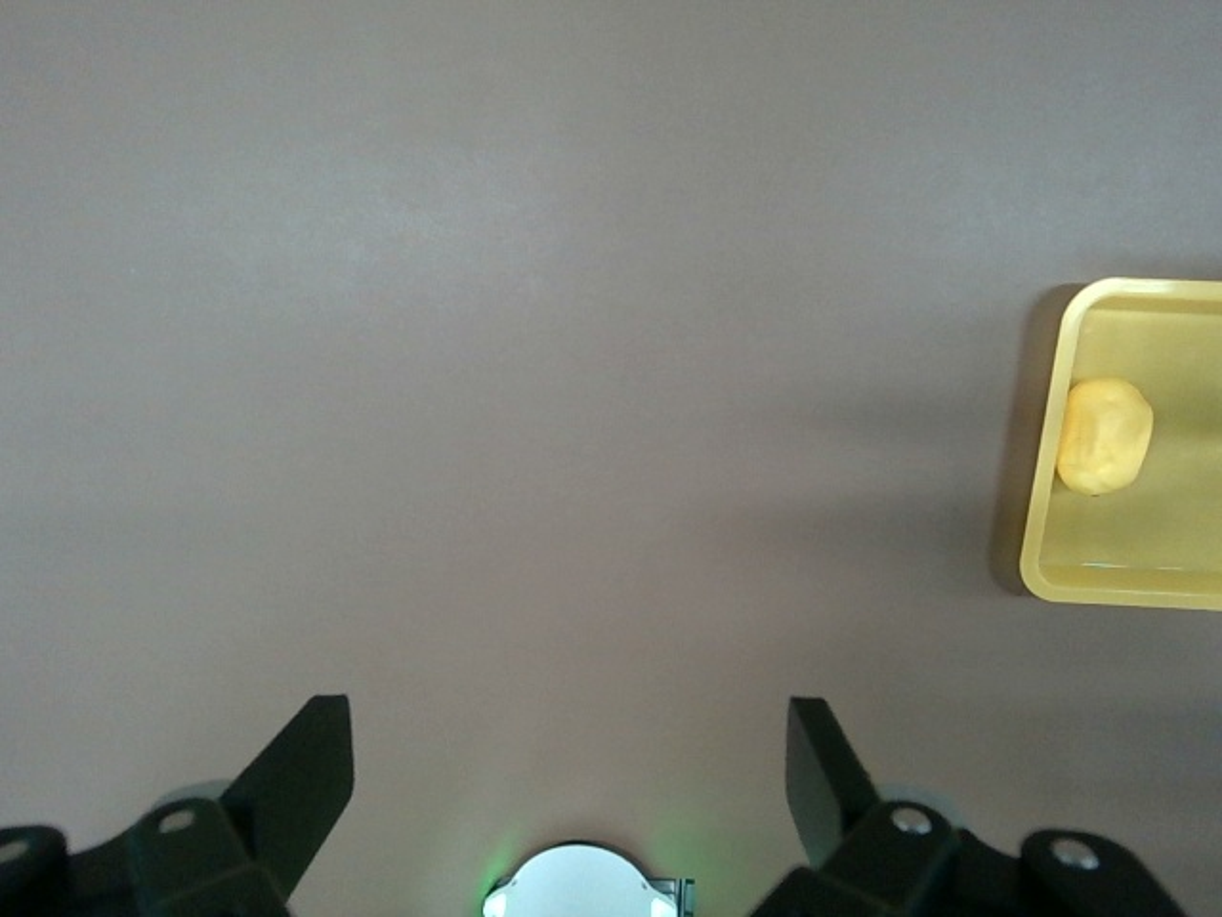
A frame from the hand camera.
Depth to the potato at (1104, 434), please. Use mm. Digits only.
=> 549
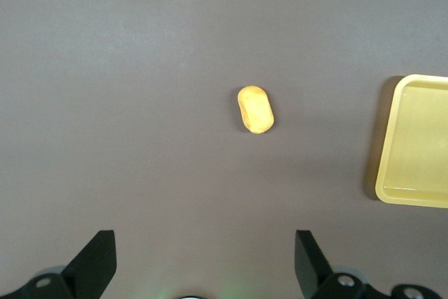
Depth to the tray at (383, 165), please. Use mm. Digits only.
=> 605
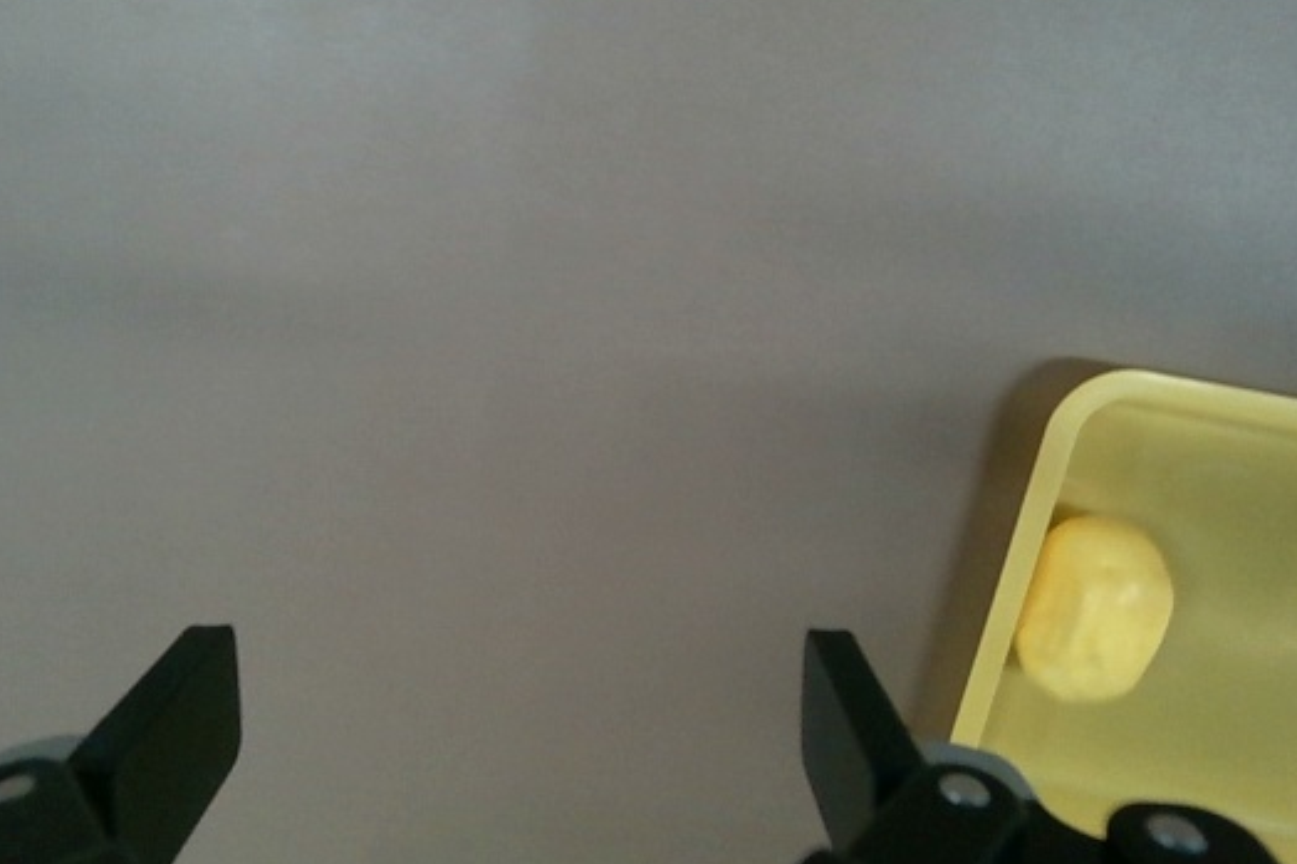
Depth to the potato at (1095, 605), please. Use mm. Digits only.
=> 437
